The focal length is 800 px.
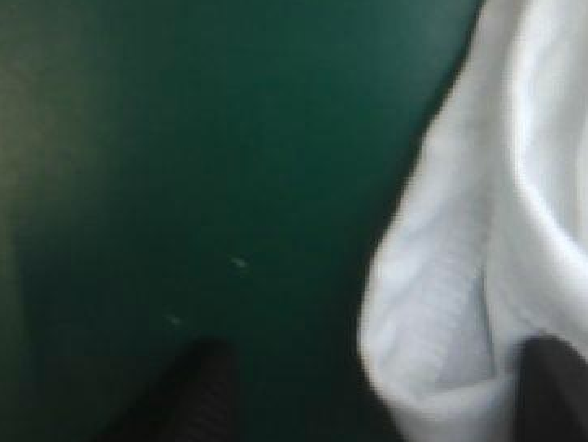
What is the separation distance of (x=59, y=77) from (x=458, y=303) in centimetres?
6.8

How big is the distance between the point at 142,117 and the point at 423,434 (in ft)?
0.22

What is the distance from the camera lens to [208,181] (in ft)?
0.40

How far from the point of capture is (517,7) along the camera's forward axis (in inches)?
4.28

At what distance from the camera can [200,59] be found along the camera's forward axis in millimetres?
115

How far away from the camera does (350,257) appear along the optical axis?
12.4 cm

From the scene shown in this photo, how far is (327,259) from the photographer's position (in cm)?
12.4

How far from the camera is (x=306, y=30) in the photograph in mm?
113

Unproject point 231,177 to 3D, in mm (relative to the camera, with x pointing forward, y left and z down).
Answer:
(120, 9, -6)

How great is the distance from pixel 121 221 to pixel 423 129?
0.05 meters

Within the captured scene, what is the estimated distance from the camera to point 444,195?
4.68 inches

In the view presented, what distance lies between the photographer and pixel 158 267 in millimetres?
126

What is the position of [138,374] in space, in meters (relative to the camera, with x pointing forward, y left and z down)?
(0.132, 0.024, 0.024)

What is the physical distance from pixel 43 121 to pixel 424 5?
0.06 meters

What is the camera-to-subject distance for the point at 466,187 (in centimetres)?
11.8

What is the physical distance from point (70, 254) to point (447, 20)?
66 millimetres

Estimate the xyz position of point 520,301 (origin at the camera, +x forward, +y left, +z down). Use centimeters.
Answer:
(12.1, -3.5, 1.2)
